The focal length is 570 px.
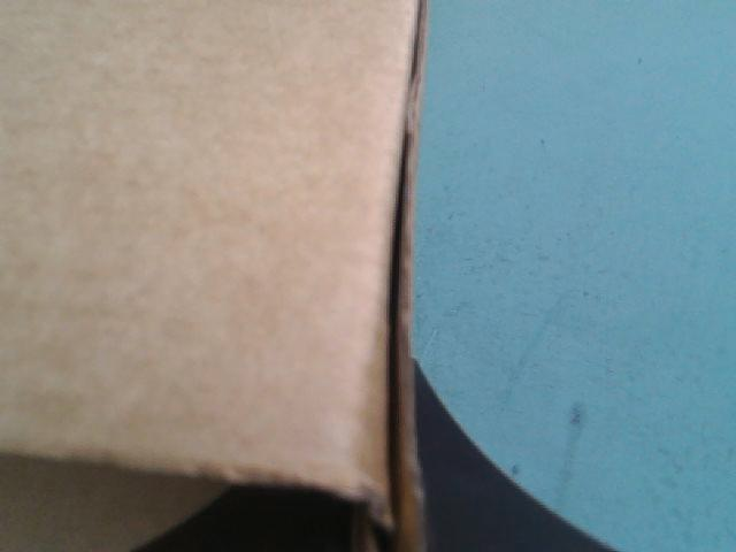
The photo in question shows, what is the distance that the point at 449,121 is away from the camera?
1.042 feet

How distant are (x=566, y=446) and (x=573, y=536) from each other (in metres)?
0.210

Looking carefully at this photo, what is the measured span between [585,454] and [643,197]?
139mm

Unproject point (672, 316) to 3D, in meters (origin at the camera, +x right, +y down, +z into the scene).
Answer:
(0.148, 0.033, 0.278)

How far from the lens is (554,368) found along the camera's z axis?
10.46 inches

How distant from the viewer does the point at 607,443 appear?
9.99 inches

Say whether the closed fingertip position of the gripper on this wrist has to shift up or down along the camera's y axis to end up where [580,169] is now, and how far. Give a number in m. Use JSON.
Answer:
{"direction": "up", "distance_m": 0.075}

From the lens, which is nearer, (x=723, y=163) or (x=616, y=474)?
(x=616, y=474)

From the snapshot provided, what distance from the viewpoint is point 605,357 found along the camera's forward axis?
269 mm

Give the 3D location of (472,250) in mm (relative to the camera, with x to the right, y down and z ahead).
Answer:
(53, 0, 287)

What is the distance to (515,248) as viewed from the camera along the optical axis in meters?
0.289

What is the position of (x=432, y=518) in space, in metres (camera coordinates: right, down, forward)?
(0.008, 0.031, 0.067)

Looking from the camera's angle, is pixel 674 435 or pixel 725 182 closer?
pixel 674 435

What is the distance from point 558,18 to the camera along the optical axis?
35.0 cm

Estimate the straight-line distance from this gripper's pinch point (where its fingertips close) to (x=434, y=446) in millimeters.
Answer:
39

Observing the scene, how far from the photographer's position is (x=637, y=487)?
9.73 inches

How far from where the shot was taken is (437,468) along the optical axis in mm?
78

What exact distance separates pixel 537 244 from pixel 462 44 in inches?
5.22

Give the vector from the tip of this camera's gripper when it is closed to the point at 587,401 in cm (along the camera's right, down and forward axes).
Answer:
(9.9, 3.7, 13.8)

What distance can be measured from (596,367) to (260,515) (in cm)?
23.4

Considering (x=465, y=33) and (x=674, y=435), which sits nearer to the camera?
(x=674, y=435)

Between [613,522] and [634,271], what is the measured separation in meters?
0.117

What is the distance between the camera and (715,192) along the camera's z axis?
30.7 cm

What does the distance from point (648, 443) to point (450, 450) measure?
0.212 m

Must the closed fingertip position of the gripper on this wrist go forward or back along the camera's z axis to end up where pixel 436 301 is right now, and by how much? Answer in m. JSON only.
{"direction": "forward", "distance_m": 0.153}
